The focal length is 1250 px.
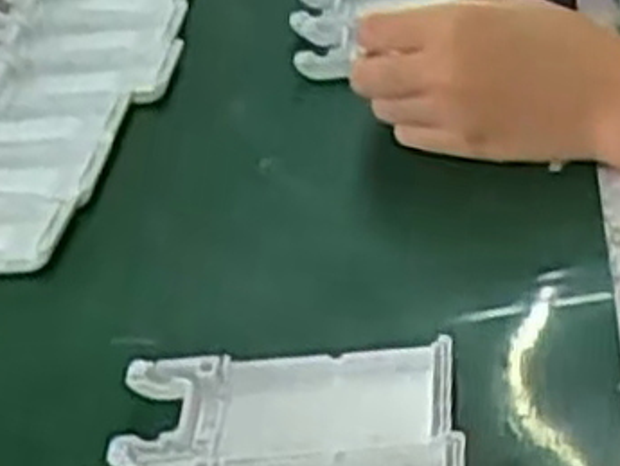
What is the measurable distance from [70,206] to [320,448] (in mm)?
182

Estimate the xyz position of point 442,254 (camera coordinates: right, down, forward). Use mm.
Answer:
(52, 9, 489)

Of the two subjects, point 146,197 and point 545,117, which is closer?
point 545,117

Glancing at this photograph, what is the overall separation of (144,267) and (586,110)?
18.3 cm

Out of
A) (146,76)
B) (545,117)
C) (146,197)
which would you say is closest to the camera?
(545,117)

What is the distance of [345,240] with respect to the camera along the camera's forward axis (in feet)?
1.679

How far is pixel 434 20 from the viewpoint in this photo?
49.4 centimetres

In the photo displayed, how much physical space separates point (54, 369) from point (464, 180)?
0.175 m

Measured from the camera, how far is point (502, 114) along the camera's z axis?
1.598 feet

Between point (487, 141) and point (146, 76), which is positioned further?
point (146, 76)

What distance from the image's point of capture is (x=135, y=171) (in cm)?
56.2

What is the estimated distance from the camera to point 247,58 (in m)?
0.610

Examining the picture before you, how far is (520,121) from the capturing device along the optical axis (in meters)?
0.487

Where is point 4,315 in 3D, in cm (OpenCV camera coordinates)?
(-11.0, 3.0, 48.7)

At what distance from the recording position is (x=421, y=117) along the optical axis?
51.1 centimetres

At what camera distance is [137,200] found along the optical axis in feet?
1.796

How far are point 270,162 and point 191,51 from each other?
89 mm

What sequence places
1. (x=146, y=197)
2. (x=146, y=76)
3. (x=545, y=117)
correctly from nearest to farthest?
(x=545, y=117) → (x=146, y=197) → (x=146, y=76)

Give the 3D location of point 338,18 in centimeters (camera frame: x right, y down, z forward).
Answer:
(1.4, -10.5, 61.4)

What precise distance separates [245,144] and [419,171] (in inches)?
3.70

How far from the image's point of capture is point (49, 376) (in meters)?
0.449

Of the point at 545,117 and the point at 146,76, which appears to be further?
the point at 146,76
